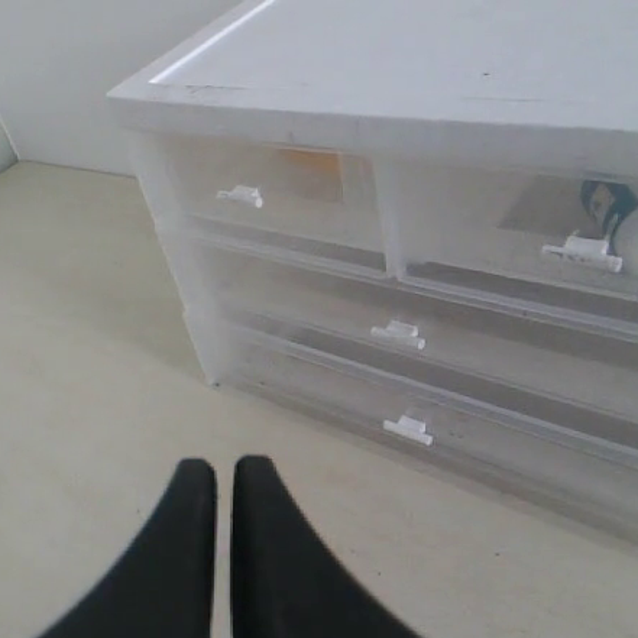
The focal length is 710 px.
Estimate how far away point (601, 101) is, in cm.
27.5
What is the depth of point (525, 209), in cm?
31.0
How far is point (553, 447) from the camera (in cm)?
38.5
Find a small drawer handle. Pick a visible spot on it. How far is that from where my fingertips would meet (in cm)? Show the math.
Where the fingertips would meet: at (224, 505), depth ≈ 12.0 cm
Small drawer handle: at (401, 333), depth ≈ 40.4 cm
Forward = object depth − fingertip depth = 40.4 − 12.0 = 28.4 cm
Right of the fingertips ≈ 9.9 cm
Down from the fingertips ≈ -2.2 cm
Distance = √(forward² + right² + down²) = √(28.4² + 9.9² + (-2.2)²) = 30.2 cm
